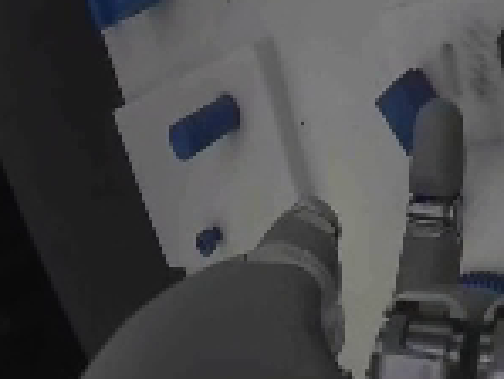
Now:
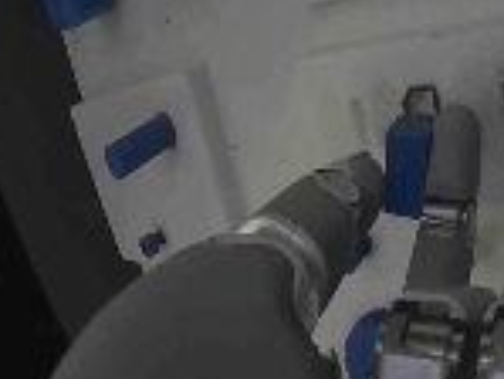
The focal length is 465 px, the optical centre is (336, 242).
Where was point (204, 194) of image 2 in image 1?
[272, 174]
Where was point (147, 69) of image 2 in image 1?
[204, 54]
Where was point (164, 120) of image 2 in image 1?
[226, 100]
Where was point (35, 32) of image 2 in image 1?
[68, 43]
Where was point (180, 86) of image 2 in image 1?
[247, 61]
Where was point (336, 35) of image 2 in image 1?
out of view
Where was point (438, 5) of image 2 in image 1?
out of view
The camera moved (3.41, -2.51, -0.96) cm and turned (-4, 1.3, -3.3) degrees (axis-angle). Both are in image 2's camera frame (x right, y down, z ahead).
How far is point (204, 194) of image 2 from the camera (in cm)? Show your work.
In image 1: (272, 174)
Lens distortion: too large to triangulate
Depth ≈ 23.9 cm
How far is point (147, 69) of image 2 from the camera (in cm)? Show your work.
In image 1: (204, 54)
Lens distortion: too large to triangulate
Depth ≈ 24.2 cm
